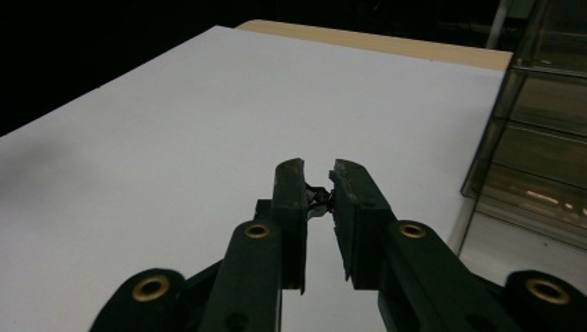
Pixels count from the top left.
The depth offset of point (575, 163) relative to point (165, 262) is -5.3 centimeters.
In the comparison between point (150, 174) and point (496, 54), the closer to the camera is point (150, 174).
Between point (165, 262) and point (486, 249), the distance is 22.0 centimeters.
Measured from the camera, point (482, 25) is 157.0 centimeters away.
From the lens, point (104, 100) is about 41.3 centimeters away.
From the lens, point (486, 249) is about 19.2 centimeters away.
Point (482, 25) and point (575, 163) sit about 179.9 centimeters from each other.
